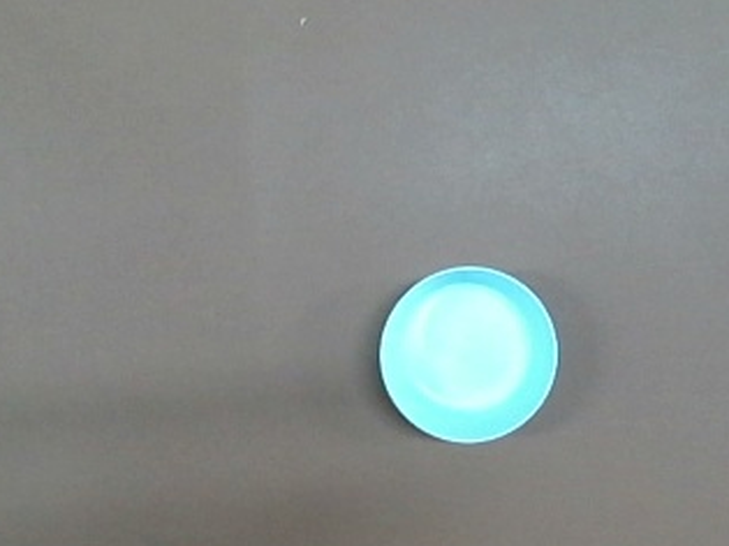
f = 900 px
The Euclidean distance from the surface at x=484, y=380 to the blue bowl at x=466, y=355 measures 2.2 cm.
Seen from the camera, the blue bowl at x=466, y=355 lies at a depth of 62.7 cm.
Between the surface at x=107, y=378 and the surface at x=644, y=241, the distance is 39.7 cm.
Looking through the camera, the surface at x=271, y=299 is about 64.7 cm away.
The distance from the surface at x=158, y=114 to the surface at x=519, y=137 is 24.9 cm.
The estimated distance from the surface at x=271, y=299 to the surface at x=720, y=373 is 32.6 cm.
The depth at the surface at x=484, y=380 is 62.6 cm.
